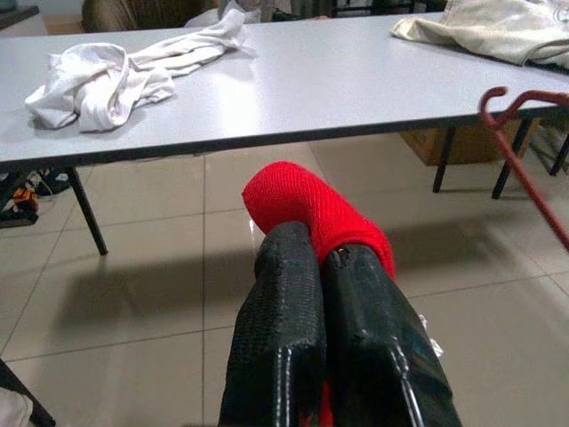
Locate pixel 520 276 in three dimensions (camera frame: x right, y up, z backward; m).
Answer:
(0.732, -0.192, -1.135)

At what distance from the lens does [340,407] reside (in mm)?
64

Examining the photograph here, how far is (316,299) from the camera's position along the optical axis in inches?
2.51

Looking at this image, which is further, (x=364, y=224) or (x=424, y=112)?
(x=424, y=112)

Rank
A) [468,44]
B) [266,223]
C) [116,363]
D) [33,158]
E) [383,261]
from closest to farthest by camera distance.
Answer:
[383,261] < [266,223] < [33,158] < [468,44] < [116,363]

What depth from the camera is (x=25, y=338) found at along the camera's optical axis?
3.300ft

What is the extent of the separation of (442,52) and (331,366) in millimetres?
778

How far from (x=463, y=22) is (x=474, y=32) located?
15.5cm

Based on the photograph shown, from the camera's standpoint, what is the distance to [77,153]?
404 millimetres

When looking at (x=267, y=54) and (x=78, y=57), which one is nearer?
(x=78, y=57)

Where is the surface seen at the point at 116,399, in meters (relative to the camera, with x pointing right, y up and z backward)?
(-0.404, -0.442, -0.875)

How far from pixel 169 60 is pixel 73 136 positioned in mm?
253

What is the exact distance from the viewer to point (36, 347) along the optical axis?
38.70 inches

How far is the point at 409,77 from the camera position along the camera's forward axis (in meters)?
0.583

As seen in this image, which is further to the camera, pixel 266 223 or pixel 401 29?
pixel 401 29

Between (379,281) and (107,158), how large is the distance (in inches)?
16.36

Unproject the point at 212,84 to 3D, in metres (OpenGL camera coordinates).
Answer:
(-0.117, 0.206, -0.580)

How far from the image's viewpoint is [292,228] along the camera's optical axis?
0.278ft

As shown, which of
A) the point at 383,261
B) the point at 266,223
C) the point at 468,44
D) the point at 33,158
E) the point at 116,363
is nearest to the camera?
the point at 383,261

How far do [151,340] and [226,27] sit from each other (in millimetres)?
800

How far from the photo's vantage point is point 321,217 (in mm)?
85

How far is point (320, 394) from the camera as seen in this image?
0.201 ft

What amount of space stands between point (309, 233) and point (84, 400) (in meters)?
1.026
